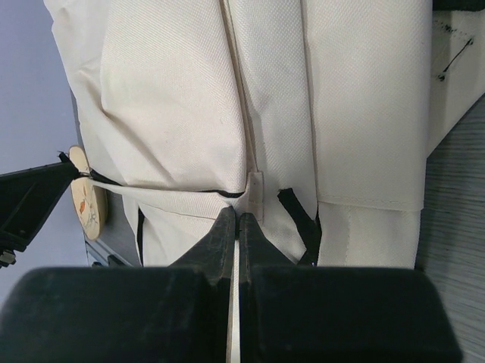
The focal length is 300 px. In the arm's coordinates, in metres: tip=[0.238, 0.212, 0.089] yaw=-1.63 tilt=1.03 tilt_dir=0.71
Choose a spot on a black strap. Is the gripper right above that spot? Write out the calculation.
Black strap: at (300, 215)
Spot straight below the gripper: (259, 211)
Error right in the image ≈ 0.020 m
Error up in the image ≈ 0.000 m
Image right, in the arm's axes = (cos(yaw), sin(yaw)) = (cos(-1.63), sin(-1.63)) = (-0.059, -0.998)
Image up, in the arm's axes = (-sin(yaw), cos(yaw)) = (0.998, -0.059)
Move = error right * image right + error up * image up = 0.020 * (-0.059, -0.998) + 0.000 * (0.998, -0.059) = (-0.001, -0.020) m
Target = tip + move = (0.238, 0.212) + (-0.001, -0.020) = (0.237, 0.192) m
Length of the move = sqrt((-0.001)^2 + (-0.020)^2) = 0.02002 m
Lined up (within 0.02 m)? 0.02002 >= 0.02, so no
